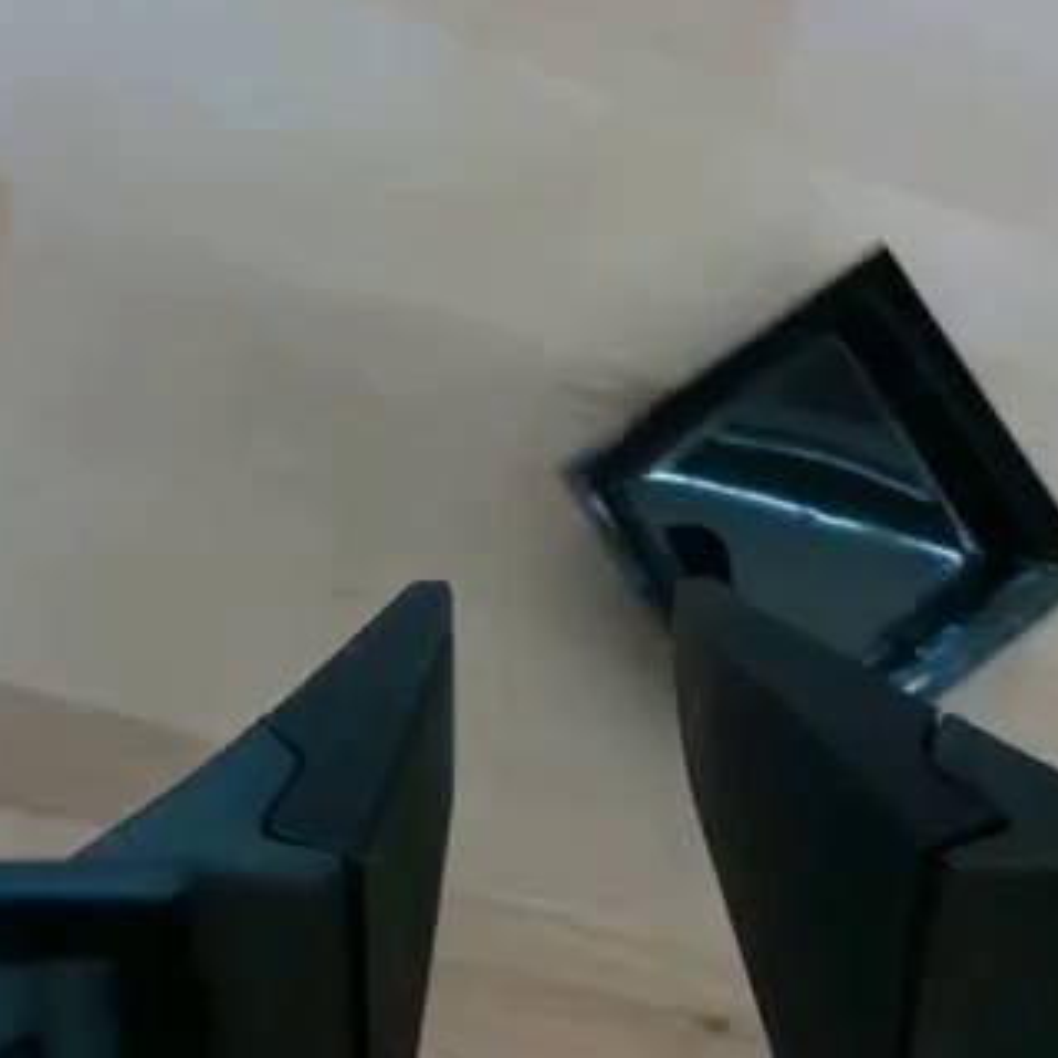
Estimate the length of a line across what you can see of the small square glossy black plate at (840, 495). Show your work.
Real size ≈ 6.2 cm
Edge pixels: (723, 359), (951, 685)
Size in pixels = √((951 - 723)² + (685 - 359)²) = 398 px
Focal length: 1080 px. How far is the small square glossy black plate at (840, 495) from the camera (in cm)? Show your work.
Depth = focal length × real size / size in pixels = 1080 × 6.2 / 398 = 16.8 cm
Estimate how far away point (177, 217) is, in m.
0.172
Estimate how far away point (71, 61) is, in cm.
17.2
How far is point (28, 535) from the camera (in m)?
0.168
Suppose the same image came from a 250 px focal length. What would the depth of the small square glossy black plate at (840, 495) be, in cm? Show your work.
Depth = focal length × real size / size in pixels = 250 × 6.2 / 398 = 3.9 cm
